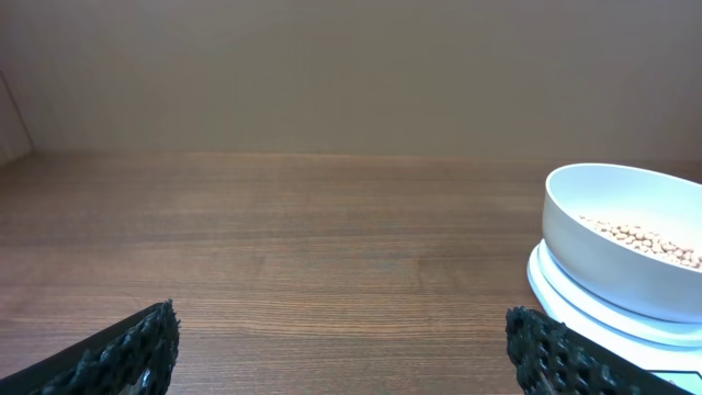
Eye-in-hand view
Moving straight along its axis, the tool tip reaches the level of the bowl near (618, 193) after 25.1 cm.
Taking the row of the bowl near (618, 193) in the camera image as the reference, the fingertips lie below it.
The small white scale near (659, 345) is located 29.3 cm from the end effector's fingertips.
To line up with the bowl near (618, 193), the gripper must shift right.
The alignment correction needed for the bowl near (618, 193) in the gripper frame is 26.7 cm to the right and 7.9 cm down.
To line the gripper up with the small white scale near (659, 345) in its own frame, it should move 22.9 cm to the right and 14.1 cm down.
